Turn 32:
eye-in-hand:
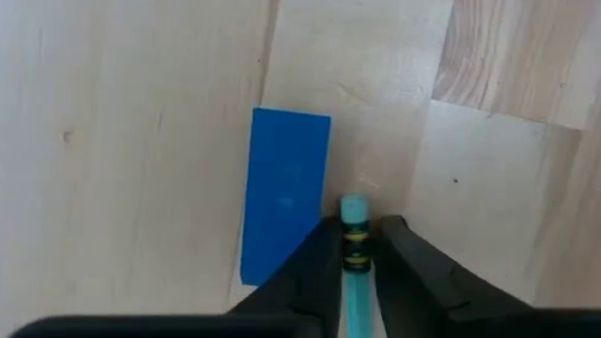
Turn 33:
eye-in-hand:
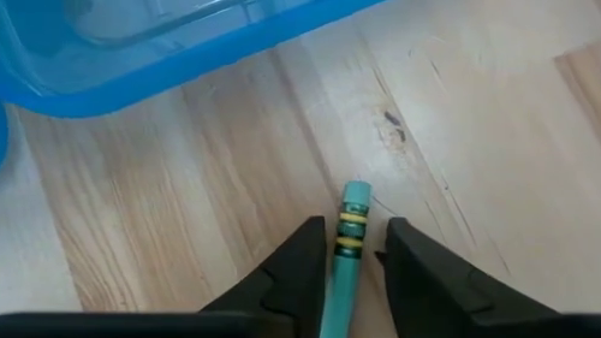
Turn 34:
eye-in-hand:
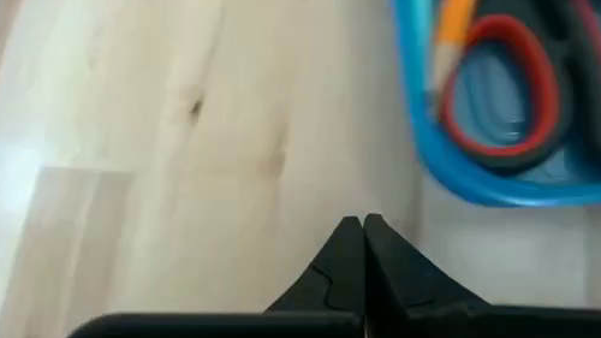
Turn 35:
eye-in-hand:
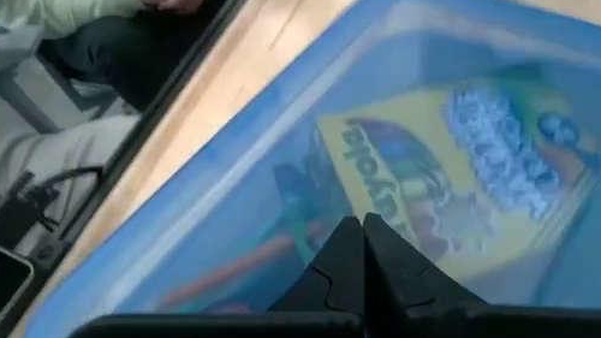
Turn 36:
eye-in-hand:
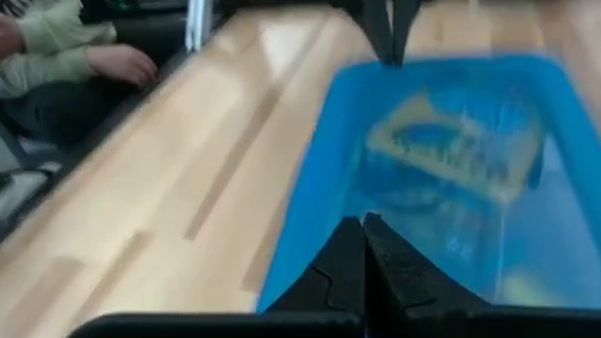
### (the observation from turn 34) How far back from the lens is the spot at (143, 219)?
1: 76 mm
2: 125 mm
2

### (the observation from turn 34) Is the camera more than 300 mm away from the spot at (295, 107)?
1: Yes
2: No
2

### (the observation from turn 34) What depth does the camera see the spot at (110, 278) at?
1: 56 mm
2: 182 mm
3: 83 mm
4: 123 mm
4

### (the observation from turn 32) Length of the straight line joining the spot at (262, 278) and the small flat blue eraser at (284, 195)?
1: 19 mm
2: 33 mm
1

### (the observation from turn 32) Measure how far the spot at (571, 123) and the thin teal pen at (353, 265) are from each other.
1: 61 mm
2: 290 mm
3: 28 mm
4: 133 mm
1

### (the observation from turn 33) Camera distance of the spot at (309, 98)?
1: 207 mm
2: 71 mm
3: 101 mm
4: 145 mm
3

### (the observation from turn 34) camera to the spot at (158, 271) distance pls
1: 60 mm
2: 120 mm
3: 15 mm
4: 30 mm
2

